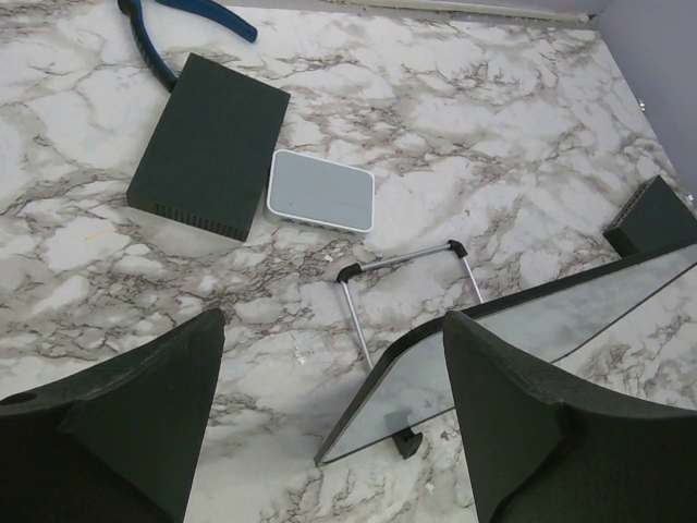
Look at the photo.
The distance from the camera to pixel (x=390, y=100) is 19.9 in.
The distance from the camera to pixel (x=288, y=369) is 14.1 in.
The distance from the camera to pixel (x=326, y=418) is 14.0 in.
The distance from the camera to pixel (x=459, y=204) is 19.3 in.
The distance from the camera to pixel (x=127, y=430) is 3.3 in.
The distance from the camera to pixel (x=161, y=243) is 13.9 in.
